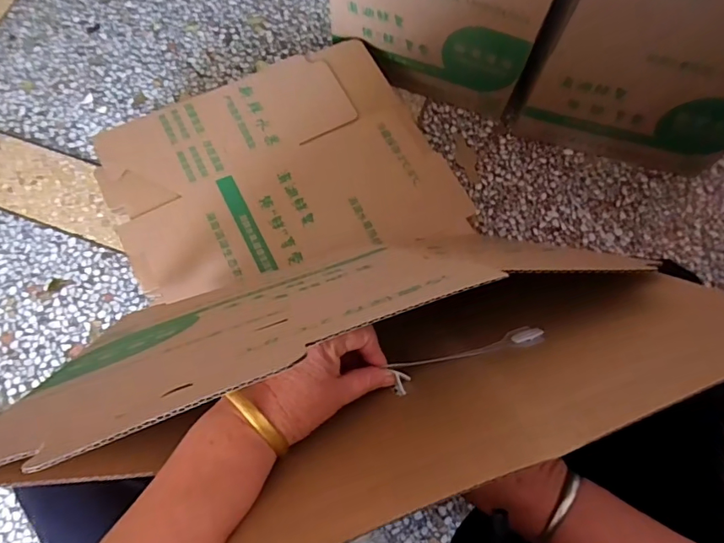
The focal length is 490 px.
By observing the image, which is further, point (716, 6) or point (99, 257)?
point (99, 257)

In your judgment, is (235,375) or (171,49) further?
(171,49)

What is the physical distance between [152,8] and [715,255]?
4.386ft

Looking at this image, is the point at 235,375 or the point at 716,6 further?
the point at 716,6

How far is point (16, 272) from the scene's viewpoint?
0.94 meters

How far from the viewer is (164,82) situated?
1088mm

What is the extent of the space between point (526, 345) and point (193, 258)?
0.60 metres

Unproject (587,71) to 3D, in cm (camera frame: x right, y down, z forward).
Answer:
(39.0, -34.6, 84.8)

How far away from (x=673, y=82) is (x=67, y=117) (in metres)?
1.18

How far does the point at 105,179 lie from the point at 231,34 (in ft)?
1.61

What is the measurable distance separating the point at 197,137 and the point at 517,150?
25.29 inches

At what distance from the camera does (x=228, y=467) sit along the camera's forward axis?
0.28m

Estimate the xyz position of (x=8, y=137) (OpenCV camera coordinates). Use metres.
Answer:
(-0.743, -0.281, 1.032)

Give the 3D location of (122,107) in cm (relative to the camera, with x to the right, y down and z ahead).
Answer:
(-51.9, -35.6, 106.6)

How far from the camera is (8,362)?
879mm

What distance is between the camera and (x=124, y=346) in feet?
1.64

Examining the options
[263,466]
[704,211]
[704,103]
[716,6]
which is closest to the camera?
[263,466]

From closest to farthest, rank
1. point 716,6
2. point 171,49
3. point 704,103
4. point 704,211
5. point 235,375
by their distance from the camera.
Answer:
point 235,375 → point 716,6 → point 704,103 → point 704,211 → point 171,49

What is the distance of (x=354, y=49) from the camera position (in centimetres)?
95.5

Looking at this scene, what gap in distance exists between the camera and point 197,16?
1146 mm

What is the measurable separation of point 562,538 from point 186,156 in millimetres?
798

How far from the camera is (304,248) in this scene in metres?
0.81

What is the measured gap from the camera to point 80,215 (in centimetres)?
97.3
